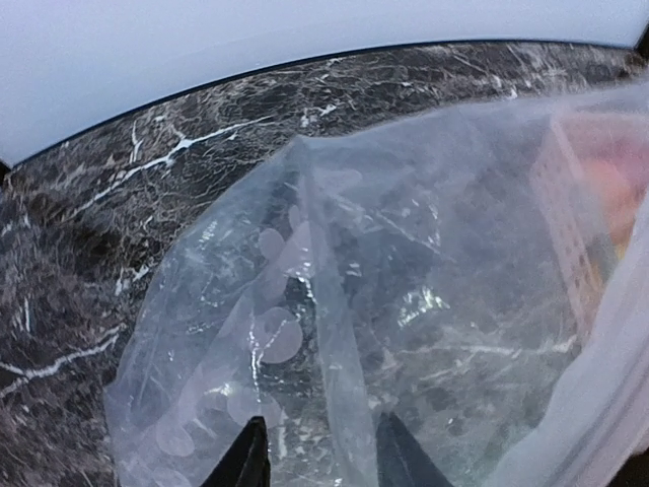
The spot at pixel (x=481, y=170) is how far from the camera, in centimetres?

30.1 centimetres

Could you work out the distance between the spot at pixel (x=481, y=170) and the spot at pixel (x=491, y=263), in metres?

0.092 metres

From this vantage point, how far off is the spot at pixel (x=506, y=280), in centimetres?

26.1 centimetres

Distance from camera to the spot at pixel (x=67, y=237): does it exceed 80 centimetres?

no

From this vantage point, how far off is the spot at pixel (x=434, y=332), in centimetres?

25.3 centimetres

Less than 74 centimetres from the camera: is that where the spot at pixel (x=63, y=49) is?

yes

